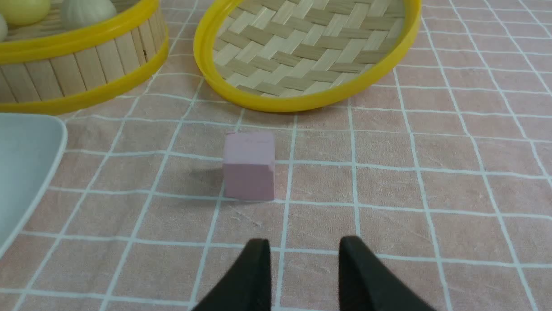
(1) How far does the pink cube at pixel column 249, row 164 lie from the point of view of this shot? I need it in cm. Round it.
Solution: 26 cm
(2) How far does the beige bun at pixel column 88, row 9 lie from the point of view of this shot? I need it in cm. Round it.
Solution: 38 cm
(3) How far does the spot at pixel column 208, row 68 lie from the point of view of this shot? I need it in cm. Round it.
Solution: 40 cm
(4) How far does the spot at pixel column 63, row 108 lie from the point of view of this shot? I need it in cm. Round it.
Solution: 36 cm
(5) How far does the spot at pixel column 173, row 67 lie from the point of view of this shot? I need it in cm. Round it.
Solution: 42 cm
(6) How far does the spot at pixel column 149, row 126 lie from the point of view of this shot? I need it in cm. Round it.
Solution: 35 cm
